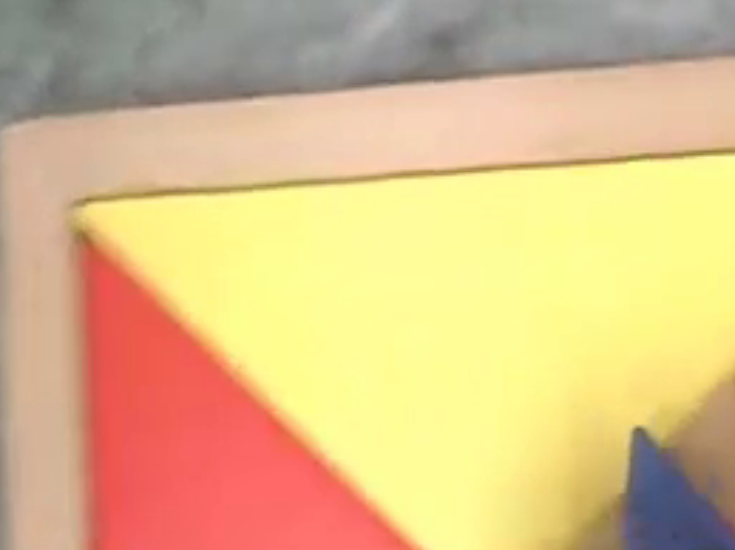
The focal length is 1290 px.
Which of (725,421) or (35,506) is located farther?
(35,506)

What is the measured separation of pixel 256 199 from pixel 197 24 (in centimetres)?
2.6

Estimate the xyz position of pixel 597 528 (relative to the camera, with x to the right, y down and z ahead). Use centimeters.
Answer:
(2.5, 2.7, 13.5)

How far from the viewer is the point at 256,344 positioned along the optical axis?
14.8 cm

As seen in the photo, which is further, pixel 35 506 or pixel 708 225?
pixel 35 506

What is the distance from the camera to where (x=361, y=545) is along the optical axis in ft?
0.47

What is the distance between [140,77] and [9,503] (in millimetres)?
53

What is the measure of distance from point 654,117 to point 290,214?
42 mm

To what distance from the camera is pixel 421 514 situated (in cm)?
14.1

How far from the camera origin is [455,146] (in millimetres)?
144

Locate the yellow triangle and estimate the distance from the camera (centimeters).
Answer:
(495,347), 14.0 centimeters

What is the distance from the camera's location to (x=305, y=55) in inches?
6.20

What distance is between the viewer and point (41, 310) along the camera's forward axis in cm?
15.7

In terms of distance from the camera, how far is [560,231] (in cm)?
13.9

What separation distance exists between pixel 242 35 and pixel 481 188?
37mm

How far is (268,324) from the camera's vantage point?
0.486 feet

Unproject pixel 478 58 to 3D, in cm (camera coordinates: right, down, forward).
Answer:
(1.3, -2.5, 15.2)
